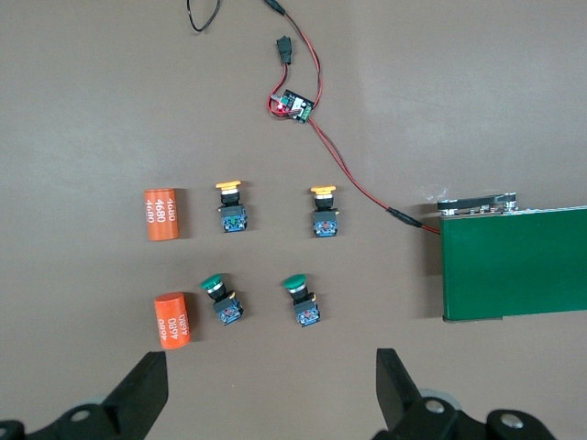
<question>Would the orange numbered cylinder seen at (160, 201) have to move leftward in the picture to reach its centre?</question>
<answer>No</answer>
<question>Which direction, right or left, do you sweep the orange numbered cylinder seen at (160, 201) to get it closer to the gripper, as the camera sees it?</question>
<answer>Right</answer>
